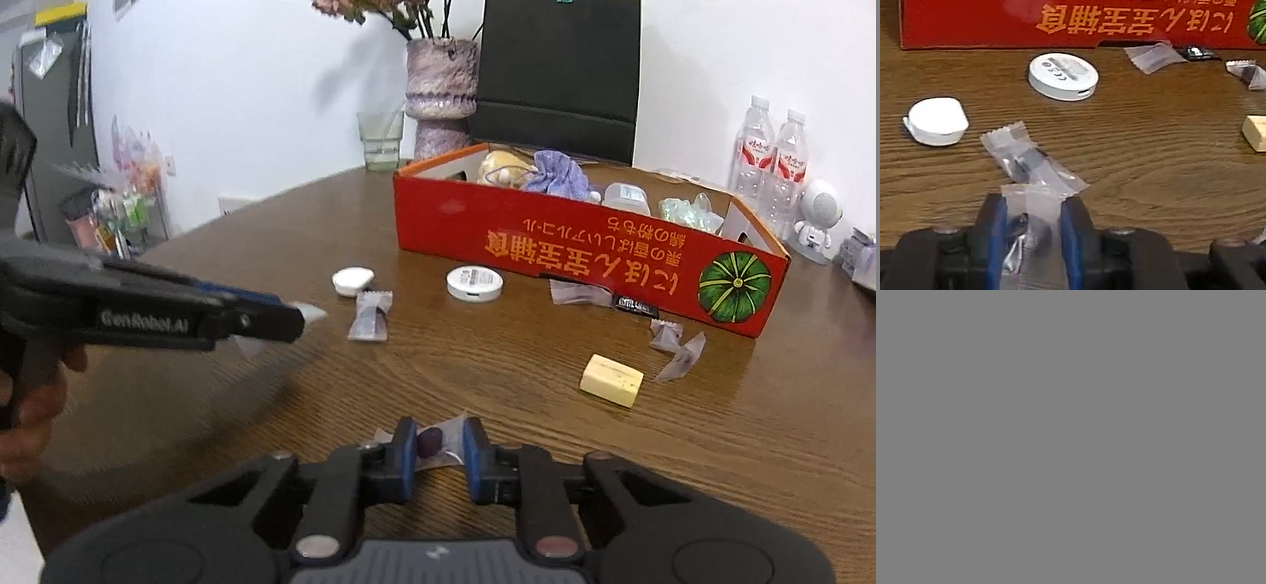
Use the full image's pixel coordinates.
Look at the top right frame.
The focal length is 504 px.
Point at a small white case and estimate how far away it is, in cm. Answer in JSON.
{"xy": [937, 120], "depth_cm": 23.7}
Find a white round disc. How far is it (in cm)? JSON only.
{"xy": [1063, 75], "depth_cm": 29.5}
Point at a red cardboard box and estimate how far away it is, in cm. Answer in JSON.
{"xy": [1107, 1], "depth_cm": 32.8}
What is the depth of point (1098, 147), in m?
0.257
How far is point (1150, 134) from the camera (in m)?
0.274
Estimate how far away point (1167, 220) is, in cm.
21.9
